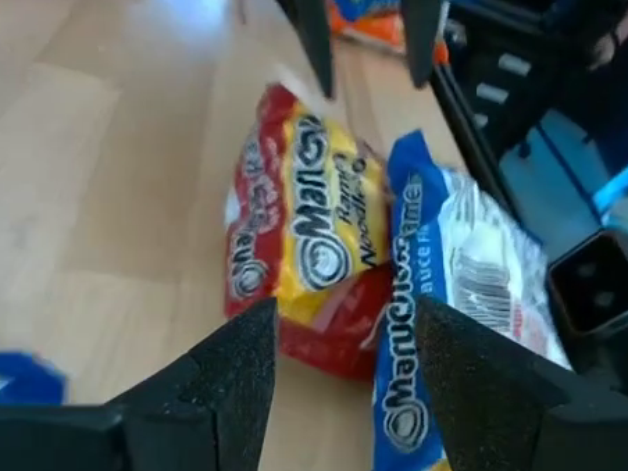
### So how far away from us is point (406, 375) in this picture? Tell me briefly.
13.5cm from the camera.

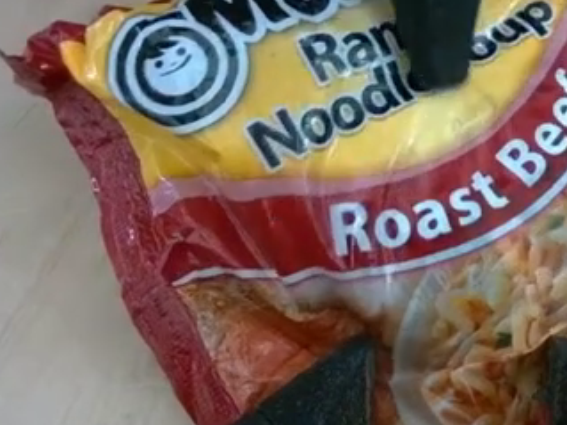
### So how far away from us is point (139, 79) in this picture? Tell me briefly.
10.9cm from the camera.

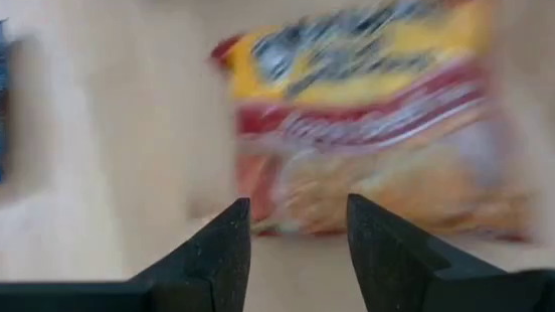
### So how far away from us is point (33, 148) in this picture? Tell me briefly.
22.1cm from the camera.

